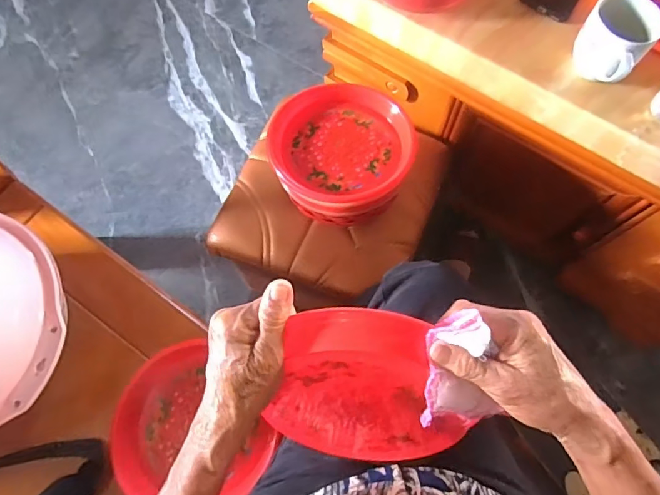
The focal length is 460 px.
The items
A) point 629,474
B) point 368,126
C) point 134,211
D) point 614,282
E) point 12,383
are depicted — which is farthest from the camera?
point 134,211

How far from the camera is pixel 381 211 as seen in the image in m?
0.72

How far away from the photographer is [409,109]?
0.80m

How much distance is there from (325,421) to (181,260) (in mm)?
720

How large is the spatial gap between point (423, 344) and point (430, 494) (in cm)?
16.3

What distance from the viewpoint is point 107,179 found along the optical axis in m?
1.17

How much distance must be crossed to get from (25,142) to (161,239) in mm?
479

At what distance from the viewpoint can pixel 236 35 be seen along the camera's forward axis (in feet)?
4.33

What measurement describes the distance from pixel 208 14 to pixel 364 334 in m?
1.33

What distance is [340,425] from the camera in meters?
0.46

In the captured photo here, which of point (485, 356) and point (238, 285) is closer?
point (485, 356)

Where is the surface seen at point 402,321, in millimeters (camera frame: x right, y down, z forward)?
(51, 51, 318)

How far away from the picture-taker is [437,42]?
58.3cm

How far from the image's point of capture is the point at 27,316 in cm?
54.5

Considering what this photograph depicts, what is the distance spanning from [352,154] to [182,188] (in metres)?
0.65

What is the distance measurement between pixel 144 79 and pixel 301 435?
1165 millimetres

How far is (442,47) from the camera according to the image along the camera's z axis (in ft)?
1.93

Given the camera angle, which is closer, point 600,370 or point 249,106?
point 600,370

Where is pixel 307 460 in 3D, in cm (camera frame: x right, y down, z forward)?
(-2.0, 20.5, 45.6)

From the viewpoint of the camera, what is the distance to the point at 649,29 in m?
0.48

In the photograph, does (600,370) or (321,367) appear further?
(600,370)

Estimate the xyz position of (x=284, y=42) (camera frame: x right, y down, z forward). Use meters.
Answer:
(-0.130, -0.596, 1.314)

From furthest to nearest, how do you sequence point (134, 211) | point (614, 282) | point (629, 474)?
point (134, 211)
point (614, 282)
point (629, 474)
